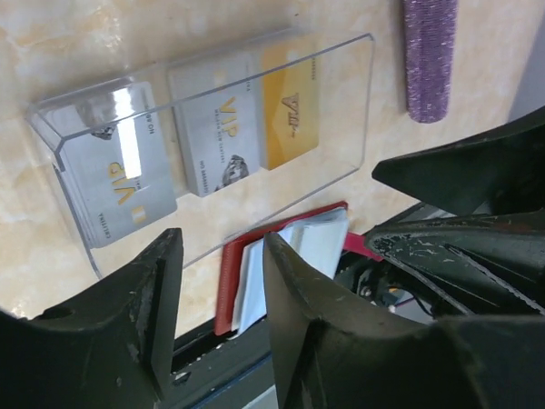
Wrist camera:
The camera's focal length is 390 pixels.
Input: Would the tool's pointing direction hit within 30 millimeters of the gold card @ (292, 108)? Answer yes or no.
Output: No
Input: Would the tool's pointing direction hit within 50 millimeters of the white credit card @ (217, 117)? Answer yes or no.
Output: Yes
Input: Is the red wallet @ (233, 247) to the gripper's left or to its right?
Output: Right, I think.
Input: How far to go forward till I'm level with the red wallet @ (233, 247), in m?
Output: 0.094 meters more.
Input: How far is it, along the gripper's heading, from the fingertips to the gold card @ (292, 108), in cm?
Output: Approx. 14.0 centimeters.
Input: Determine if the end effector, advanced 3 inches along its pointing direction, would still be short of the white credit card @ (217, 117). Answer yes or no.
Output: Yes
